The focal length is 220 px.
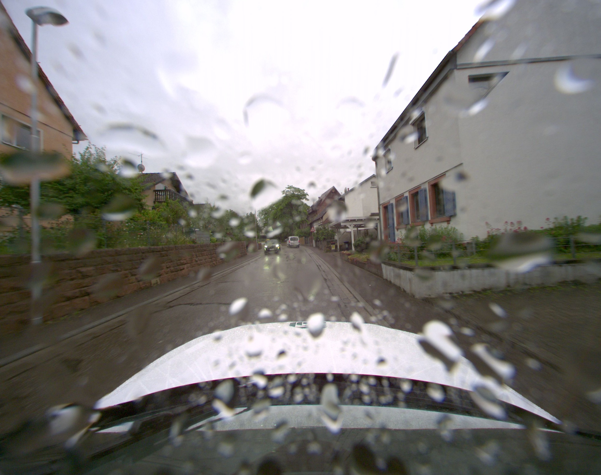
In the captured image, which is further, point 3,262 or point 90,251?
point 90,251

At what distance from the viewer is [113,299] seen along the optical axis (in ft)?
20.6

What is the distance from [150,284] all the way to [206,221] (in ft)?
36.6

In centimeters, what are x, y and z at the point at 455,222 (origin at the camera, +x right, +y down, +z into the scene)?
(520, -49, 779)

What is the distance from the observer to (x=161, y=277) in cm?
868

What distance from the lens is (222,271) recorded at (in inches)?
460

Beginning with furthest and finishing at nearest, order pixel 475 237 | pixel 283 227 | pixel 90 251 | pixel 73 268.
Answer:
pixel 283 227
pixel 475 237
pixel 90 251
pixel 73 268

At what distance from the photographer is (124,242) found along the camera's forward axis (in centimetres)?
800

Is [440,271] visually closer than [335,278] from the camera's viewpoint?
Yes

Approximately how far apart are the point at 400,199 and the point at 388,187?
1.35 meters

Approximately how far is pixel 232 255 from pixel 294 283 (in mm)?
11661

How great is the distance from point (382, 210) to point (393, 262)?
904 cm

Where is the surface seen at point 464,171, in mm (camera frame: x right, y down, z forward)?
(5164, -2048, 7271)

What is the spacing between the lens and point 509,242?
21.6ft

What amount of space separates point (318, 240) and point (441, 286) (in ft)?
88.9

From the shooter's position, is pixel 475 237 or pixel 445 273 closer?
pixel 445 273

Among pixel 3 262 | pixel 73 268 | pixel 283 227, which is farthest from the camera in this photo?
pixel 283 227

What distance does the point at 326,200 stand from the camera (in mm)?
70814

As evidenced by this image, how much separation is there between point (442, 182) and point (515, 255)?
3165 mm

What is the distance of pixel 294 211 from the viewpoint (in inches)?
2359

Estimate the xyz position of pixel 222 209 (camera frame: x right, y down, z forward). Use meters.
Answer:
(-6.75, -2.15, 18.54)

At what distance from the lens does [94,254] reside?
19.8ft

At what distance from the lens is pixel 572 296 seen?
4157 mm
